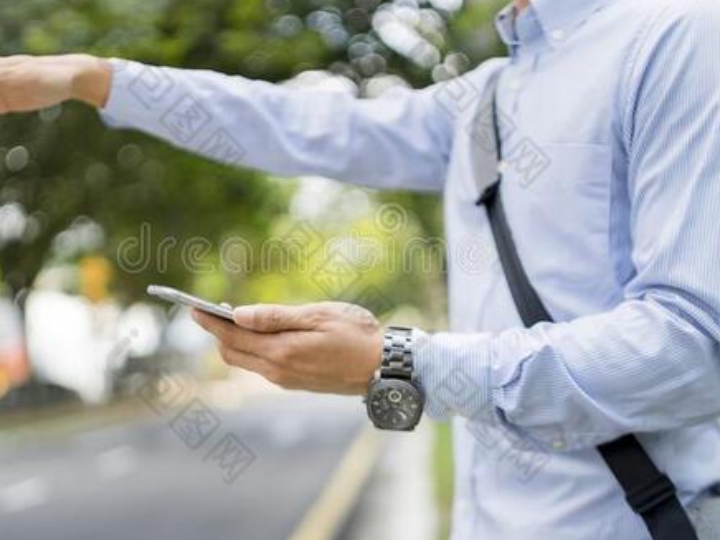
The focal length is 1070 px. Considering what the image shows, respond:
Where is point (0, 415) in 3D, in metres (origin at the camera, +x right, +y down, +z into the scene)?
(-1.22, 0.50, 3.60)

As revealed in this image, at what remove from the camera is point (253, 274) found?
214cm

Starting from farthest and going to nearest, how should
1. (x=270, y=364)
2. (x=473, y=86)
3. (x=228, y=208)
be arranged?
(x=228, y=208) > (x=473, y=86) > (x=270, y=364)

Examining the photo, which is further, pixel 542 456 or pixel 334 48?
pixel 334 48

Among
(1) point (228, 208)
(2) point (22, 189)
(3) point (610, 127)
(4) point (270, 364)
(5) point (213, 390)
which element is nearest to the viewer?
(4) point (270, 364)

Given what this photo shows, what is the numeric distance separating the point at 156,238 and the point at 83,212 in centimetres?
44

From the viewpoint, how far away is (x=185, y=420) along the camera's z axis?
3317 millimetres

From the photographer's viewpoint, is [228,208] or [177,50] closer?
[177,50]

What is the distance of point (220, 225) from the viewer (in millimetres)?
3105

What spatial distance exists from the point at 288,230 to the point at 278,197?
0.55m

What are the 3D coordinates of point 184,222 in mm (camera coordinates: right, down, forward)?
(-489, -133, 2951)

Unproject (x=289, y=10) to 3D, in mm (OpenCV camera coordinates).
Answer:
(-168, -621, 2542)

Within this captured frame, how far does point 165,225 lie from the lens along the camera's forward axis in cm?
275

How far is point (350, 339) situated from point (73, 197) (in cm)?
144

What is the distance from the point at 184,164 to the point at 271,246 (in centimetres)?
56

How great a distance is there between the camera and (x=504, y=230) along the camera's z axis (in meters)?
1.13

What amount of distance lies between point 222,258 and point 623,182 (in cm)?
169

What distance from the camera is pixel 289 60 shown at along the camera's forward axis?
2.39 meters

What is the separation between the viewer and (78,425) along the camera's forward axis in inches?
345

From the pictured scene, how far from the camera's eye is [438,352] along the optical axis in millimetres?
921

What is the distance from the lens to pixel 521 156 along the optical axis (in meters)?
1.16

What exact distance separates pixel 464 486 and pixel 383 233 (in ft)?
3.28

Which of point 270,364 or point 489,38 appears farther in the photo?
point 489,38
